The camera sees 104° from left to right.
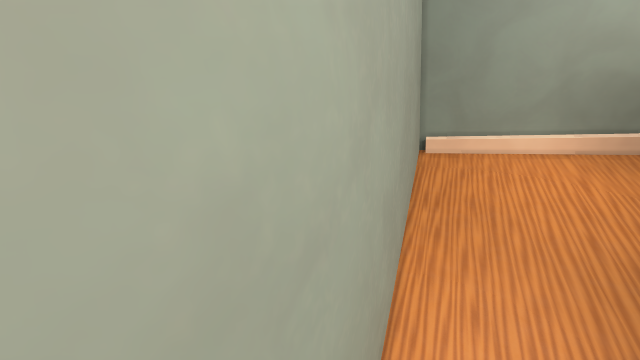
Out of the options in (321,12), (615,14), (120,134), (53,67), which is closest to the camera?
(53,67)

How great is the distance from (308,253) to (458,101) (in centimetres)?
190.5

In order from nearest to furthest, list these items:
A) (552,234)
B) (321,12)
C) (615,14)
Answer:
(321,12), (552,234), (615,14)

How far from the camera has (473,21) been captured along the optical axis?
1.545 m

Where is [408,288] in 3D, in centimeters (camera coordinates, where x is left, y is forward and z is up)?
(-36.9, 106.2, -45.3)

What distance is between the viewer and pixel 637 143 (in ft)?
4.954

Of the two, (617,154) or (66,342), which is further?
(617,154)

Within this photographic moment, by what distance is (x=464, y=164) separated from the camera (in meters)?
1.789

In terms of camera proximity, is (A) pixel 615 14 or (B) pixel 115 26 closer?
(B) pixel 115 26

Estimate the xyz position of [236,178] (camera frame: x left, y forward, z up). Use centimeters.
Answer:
(6.3, 19.1, 0.1)

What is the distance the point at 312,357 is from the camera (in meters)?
0.337

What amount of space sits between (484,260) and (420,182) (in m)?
0.677

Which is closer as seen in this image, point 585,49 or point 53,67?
point 53,67

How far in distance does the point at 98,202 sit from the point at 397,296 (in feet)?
3.668

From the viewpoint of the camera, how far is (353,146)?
452 mm

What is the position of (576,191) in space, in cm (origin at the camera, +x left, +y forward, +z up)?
(-137.9, 136.9, -6.2)

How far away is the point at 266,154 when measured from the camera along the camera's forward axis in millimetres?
223

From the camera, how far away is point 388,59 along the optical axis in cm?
70.2

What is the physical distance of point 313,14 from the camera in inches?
11.37

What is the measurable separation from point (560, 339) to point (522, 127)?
140.6 centimetres

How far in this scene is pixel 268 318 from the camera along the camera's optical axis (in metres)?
0.239

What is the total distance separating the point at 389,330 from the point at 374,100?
82.5cm
